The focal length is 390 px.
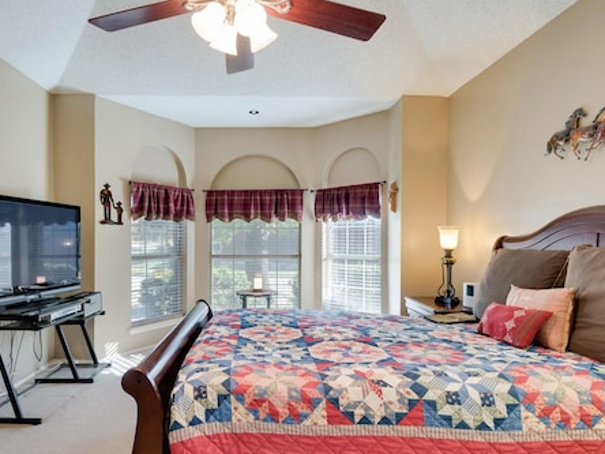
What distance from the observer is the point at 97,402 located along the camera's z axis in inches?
109

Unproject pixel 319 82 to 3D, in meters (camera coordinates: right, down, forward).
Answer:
(0.14, -1.38, 3.79)

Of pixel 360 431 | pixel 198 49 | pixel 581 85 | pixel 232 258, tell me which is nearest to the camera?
pixel 360 431

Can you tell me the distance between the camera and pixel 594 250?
2098 mm

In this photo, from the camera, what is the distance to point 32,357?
10.5 feet

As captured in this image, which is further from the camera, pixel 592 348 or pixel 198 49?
pixel 198 49

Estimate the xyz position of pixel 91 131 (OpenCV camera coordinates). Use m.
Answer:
(-2.07, -0.93, 3.60)

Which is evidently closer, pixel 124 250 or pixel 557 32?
pixel 557 32

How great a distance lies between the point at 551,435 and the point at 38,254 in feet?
10.9

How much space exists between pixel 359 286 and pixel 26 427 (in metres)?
3.49

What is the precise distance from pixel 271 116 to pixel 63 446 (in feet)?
12.0

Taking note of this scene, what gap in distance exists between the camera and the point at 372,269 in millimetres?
4614

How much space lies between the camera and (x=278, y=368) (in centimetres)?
154

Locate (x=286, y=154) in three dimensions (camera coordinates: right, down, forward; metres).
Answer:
(-0.23, -0.91, 4.92)

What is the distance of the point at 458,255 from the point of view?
383 centimetres

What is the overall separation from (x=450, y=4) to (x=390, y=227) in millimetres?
2068

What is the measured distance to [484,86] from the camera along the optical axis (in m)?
3.52

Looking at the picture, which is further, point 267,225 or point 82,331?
point 267,225

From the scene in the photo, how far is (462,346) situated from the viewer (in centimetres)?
199

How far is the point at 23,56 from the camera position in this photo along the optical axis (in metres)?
2.95

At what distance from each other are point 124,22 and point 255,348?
178cm

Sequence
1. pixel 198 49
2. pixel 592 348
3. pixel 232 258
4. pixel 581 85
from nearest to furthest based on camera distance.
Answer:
1. pixel 592 348
2. pixel 581 85
3. pixel 198 49
4. pixel 232 258

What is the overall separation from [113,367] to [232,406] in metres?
2.72
